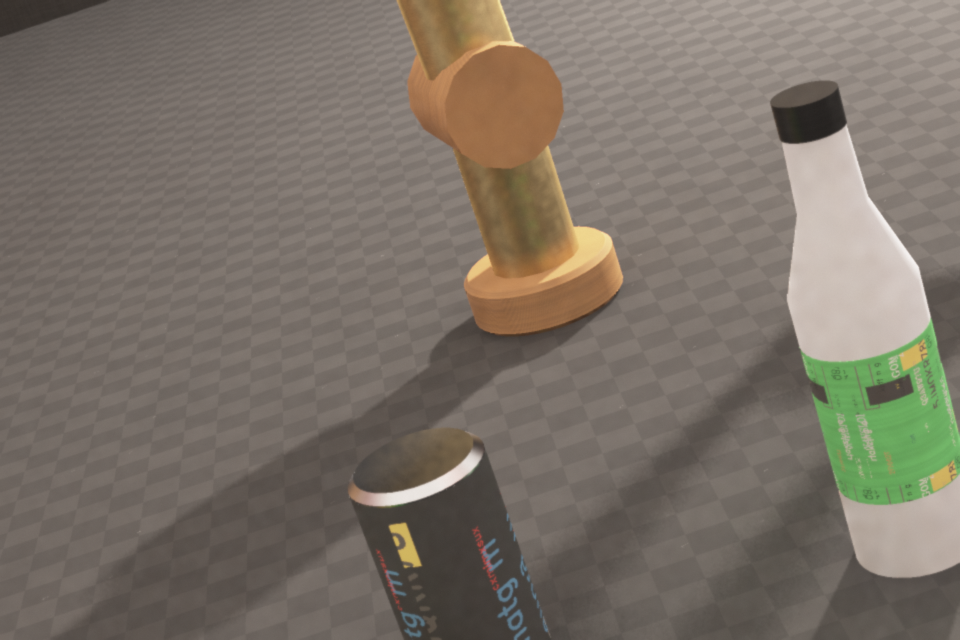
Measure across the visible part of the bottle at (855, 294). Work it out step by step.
Real size ≈ 23.5 cm
Endpoints: (803, 84), (925, 574)
Size in the image = √((925 - 803)² + (574 - 84)²) = 505 px
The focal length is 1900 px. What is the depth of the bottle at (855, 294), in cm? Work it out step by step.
Depth = focal length × real size / size in the image = 1900 × 23.5 / 505 = 88.4 cm
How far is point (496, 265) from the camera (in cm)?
129.8
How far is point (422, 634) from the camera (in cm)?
87.2
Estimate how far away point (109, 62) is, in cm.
263.5
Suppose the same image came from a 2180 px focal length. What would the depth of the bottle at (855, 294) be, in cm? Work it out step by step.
Depth = focal length × real size / size in the image = 2180 × 23.5 / 505 = 101.4 cm
